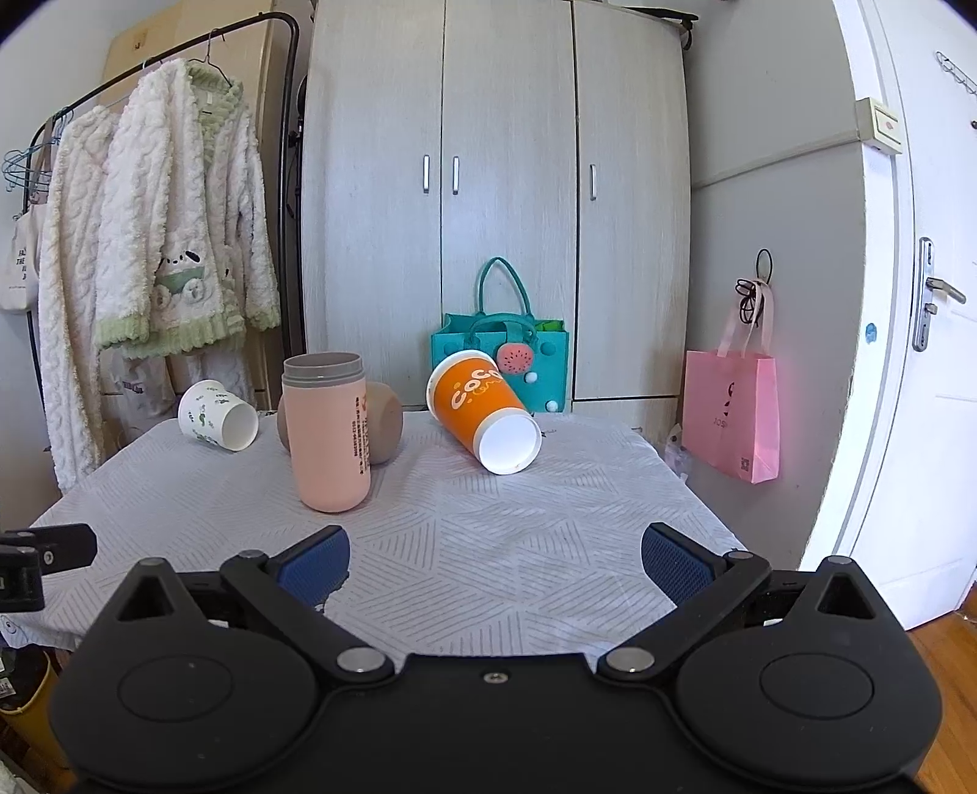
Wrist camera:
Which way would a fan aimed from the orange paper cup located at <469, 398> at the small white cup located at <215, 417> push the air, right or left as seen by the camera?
Left.
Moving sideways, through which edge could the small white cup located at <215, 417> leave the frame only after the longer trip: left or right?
Right.
